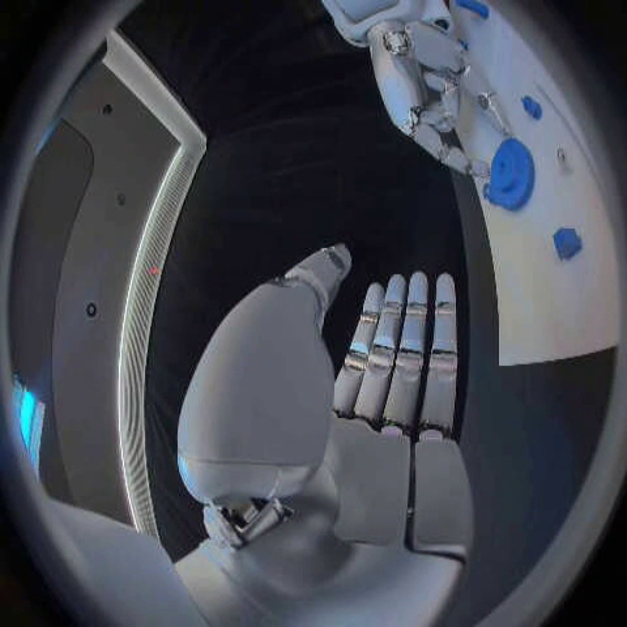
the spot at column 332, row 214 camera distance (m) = 0.695
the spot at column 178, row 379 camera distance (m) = 0.803
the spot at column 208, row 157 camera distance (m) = 1.120
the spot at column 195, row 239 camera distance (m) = 0.935
